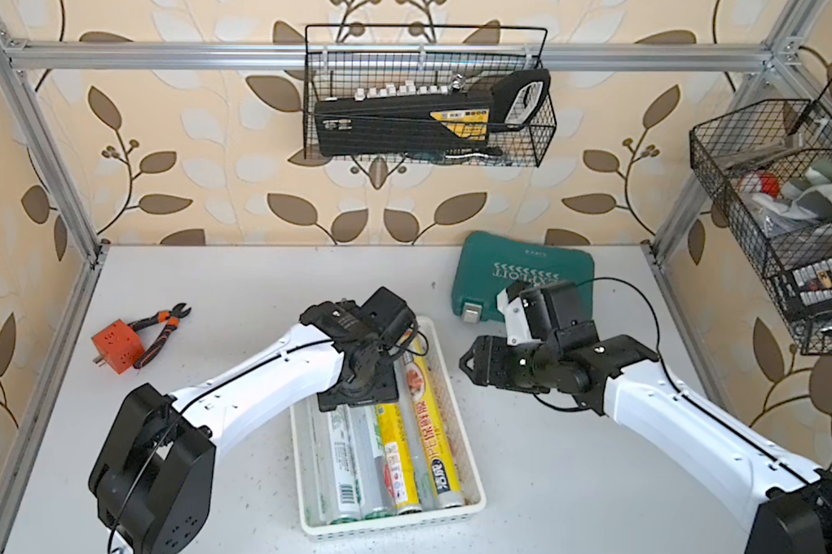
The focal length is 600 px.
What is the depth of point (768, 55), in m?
0.918
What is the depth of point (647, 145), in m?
1.073
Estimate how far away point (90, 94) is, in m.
1.006
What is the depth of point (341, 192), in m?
1.157
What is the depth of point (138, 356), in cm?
103.1
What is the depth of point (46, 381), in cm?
108.8
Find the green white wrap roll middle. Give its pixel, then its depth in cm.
(316, 477), 87.2 cm
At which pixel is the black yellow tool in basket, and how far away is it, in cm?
(464, 115), 82.3 cm
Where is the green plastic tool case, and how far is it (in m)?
(485, 266), 1.155 m
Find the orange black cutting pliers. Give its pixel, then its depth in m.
(170, 319), 1.102 m
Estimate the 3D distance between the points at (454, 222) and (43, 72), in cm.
78.1
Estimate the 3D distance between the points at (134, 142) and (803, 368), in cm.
114.3
